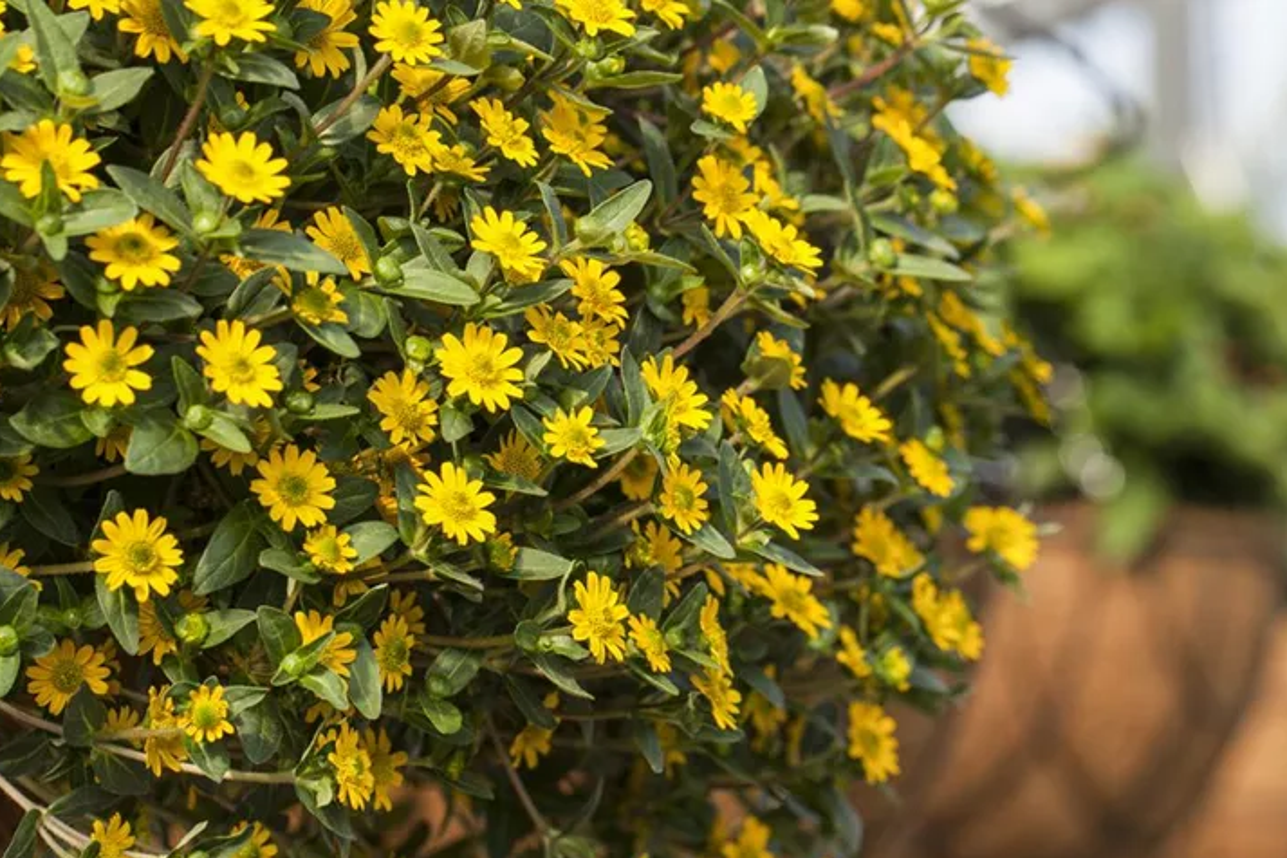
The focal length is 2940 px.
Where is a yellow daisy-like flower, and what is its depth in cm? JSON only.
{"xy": [49, 154], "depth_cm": 60.9}
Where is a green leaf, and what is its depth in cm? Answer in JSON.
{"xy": [289, 251], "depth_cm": 62.4}
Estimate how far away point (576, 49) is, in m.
0.661
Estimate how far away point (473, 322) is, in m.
0.648
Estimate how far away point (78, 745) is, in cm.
66.2
